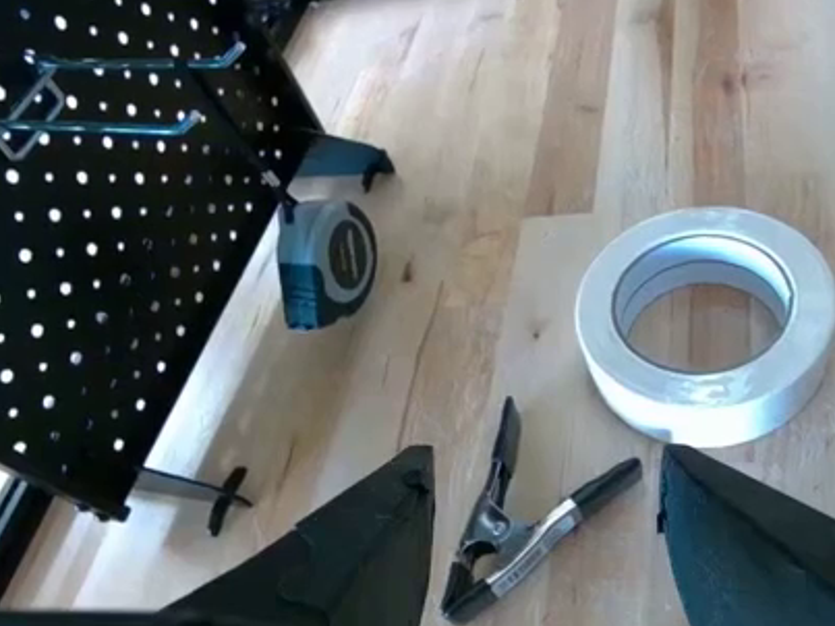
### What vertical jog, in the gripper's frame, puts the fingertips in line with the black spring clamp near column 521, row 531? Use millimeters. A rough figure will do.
113 mm down

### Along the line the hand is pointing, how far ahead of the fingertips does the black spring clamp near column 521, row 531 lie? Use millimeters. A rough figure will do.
151 mm

